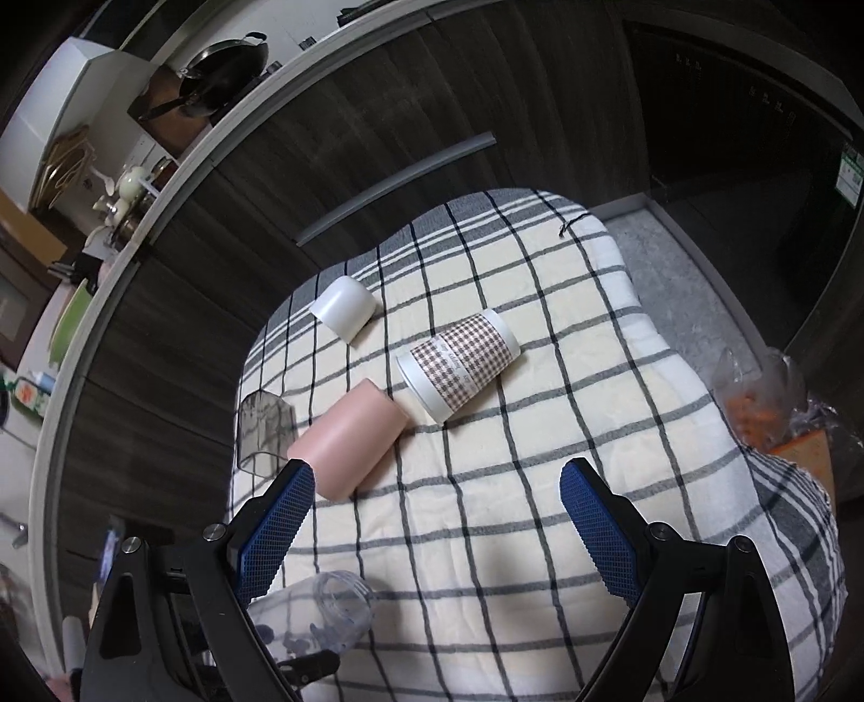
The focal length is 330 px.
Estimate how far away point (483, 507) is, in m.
0.249
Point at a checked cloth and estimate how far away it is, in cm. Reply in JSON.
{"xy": [496, 605], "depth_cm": 20.5}
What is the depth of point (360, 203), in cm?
73.0
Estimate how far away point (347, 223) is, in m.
0.781
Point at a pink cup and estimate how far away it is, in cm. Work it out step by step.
Position in the image: (343, 444)
Edge pixels: (322, 415), (374, 465)
Span in pixels = √((374 − 322)² + (465 − 415)²) = 72 px
True span ≈ 6.4 cm
Depth = focal length × true span ÷ span in pixels = 330 × 6.4 ÷ 72 = 29.3 cm
